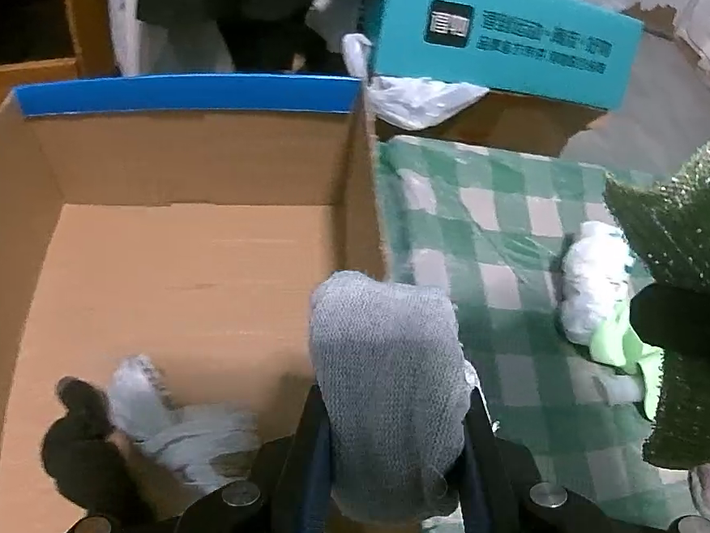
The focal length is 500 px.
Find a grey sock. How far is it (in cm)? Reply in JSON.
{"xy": [386, 348], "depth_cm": 10.8}
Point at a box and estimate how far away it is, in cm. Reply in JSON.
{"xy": [454, 26], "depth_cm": 50.2}
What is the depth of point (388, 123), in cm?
55.6
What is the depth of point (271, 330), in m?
0.29
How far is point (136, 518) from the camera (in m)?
0.21
